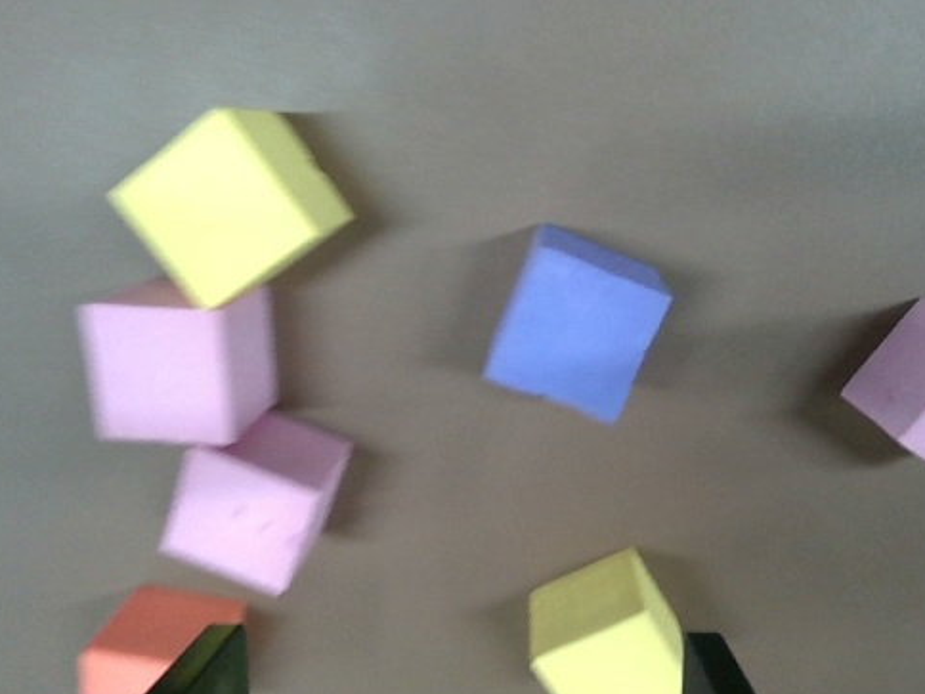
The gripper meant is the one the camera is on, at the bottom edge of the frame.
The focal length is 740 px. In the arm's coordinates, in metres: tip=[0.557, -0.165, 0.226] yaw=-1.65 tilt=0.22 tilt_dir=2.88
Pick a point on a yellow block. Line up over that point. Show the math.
Yellow block: at (232, 199)
Where the gripper would land: (509, 376)
Gap right in the picture ≈ -0.106 m
Gap up in the picture ≈ 0.093 m
Picture right, in the arm's axes = (cos(yaw), sin(yaw)) = (cos(-1.65), sin(-1.65)) = (-0.079, -0.997)
Picture up, in the arm's axes = (-sin(yaw), cos(yaw)) = (0.997, -0.079)
Move = gap right * picture right + gap up * picture up = -0.106 * (-0.079, -0.997) + 0.093 * (0.997, -0.079) = (0.101, 0.098) m
Target = tip + move = (0.557, -0.165) + (0.101, 0.098) = (0.658, -0.067) m
Length of the move = sqrt(0.101^2 + 0.098^2) = 0.141 m
Lined up before moving (within 0.02 m)? 0.141 >= 0.02, so no
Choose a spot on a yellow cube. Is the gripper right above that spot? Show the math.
Yellow cube: at (606, 629)
Where the gripper would land: (509, 376)
Gap right in the picture ≈ 0.048 m
Gap up in the picture ≈ -0.114 m
Picture right, in the arm's axes = (cos(yaw), sin(yaw)) = (cos(-1.65), sin(-1.65)) = (-0.079, -0.997)
Picture up, in the arm's axes = (-sin(yaw), cos(yaw)) = (0.997, -0.079)
Move = gap right * picture right + gap up * picture up = 0.048 * (-0.079, -0.997) + (-0.114) * (0.997, -0.079) = (-0.117, -0.039) m
Target = tip + move = (0.557, -0.165) + (-0.117, -0.039) = (0.440, -0.204) m
Length of the move = sqrt((-0.117)^2 + (-0.039)^2) = 0.123 m
Lined up (within 0.02 m)? 0.123 >= 0.02, so no
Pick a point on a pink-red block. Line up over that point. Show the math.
Pink-red block: at (155, 624)
Where the gripper would land: (509, 376)
Gap right in the picture ≈ -0.196 m
Gap up in the picture ≈ -0.134 m
Picture right, in the arm's axes = (cos(yaw), sin(yaw)) = (cos(-1.65), sin(-1.65)) = (-0.079, -0.997)
Picture up, in the arm's axes = (-sin(yaw), cos(yaw)) = (0.997, -0.079)
Move = gap right * picture right + gap up * picture up = -0.196 * (-0.079, -0.997) + (-0.134) * (0.997, -0.079) = (-0.118, 0.206) m
Target = tip + move = (0.557, -0.165) + (-0.118, 0.206) = (0.439, 0.041) m
Length of the move = sqrt((-0.118)^2 + 0.206^2) = 0.237 m
Lined up before moving (within 0.02 m)? 0.237 >= 0.02, so no
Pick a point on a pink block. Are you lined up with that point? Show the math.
Pink block: at (182, 371)
Where the gripper would land: (509, 376)
Gap right in the picture ≈ -0.140 m
Gap up in the picture ≈ 0.020 m
Picture right, in the arm's axes = (cos(yaw), sin(yaw)) = (cos(-1.65), sin(-1.65)) = (-0.079, -0.997)
Picture up, in the arm's axes = (-sin(yaw), cos(yaw)) = (0.997, -0.079)
Move = gap right * picture right + gap up * picture up = -0.140 * (-0.079, -0.997) + 0.020 * (0.997, -0.079) = (0.031, 0.138) m
Target = tip + move = (0.557, -0.165) + (0.031, 0.138) = (0.588, -0.027) m
Length of the move = sqrt(0.031^2 + 0.138^2) = 0.141 m
Lined up (within 0.02 m)? 0.141 >= 0.02, so no
